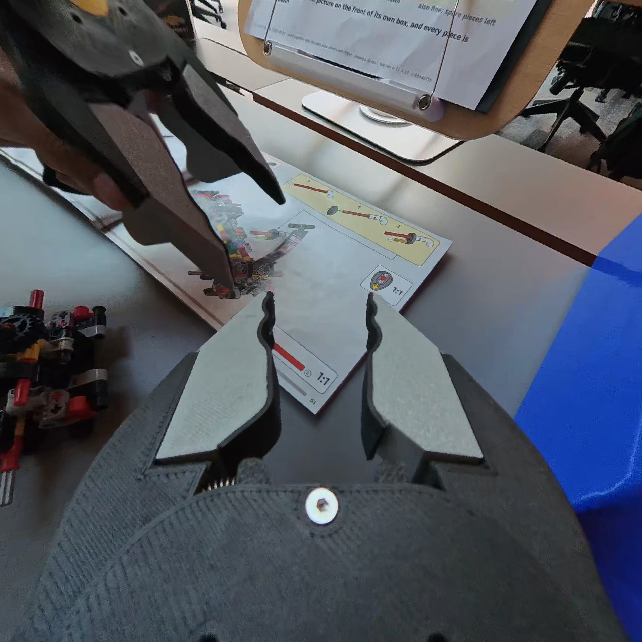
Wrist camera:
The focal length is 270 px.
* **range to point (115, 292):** 21 cm
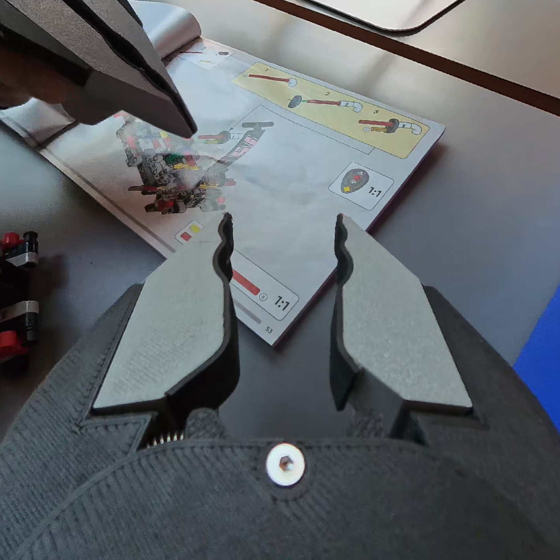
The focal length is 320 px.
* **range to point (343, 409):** 16 cm
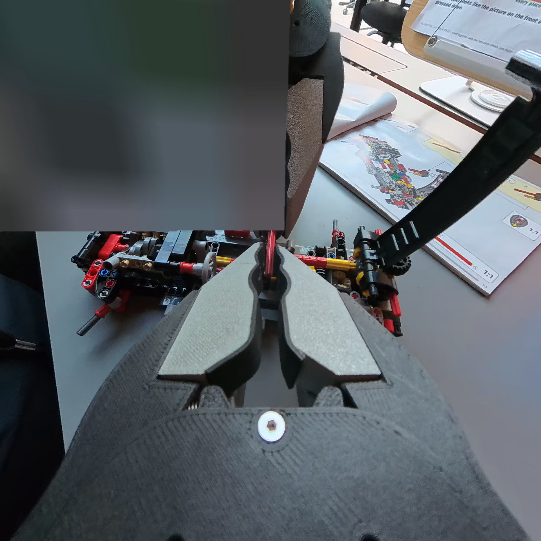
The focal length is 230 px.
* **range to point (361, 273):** 15 cm
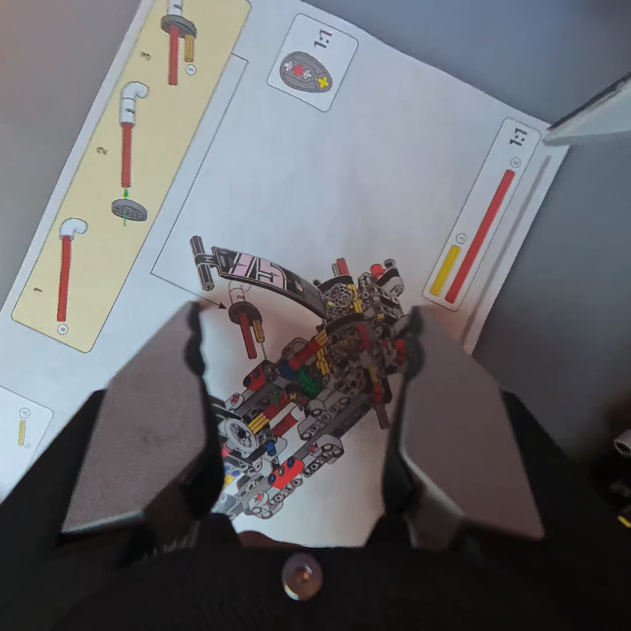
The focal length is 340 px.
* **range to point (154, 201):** 15 cm
